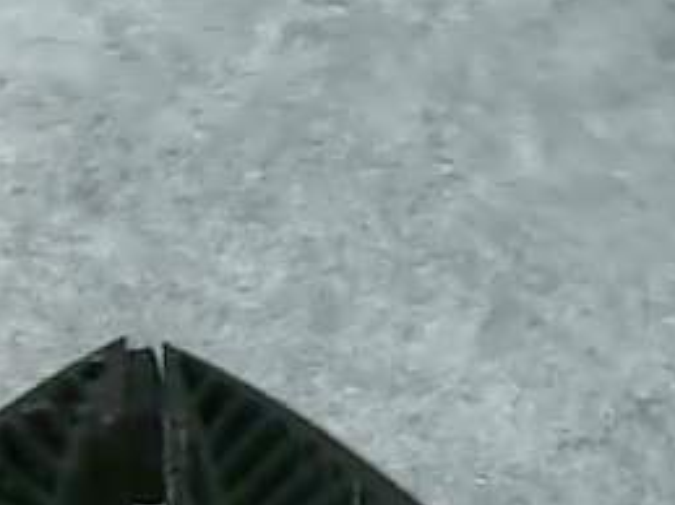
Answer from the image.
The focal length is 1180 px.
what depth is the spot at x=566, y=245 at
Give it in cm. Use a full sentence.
In this image, the depth of the spot at x=566, y=245 is roughly 24.0 centimeters.

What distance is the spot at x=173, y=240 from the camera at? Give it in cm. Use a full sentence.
From the viewpoint of this photo, the spot at x=173, y=240 is 23.9 centimeters away.

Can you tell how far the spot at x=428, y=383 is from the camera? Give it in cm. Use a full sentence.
The depth of the spot at x=428, y=383 is 24.6 centimeters.

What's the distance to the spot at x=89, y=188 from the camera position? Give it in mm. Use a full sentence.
The estimated depth of the spot at x=89, y=188 from the camera is 237 millimeters.

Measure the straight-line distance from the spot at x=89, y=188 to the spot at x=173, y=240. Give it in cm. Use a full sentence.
From the spot at x=89, y=188 to the spot at x=173, y=240 it is 2.0 centimeters.

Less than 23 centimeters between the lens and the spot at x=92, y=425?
Yes.

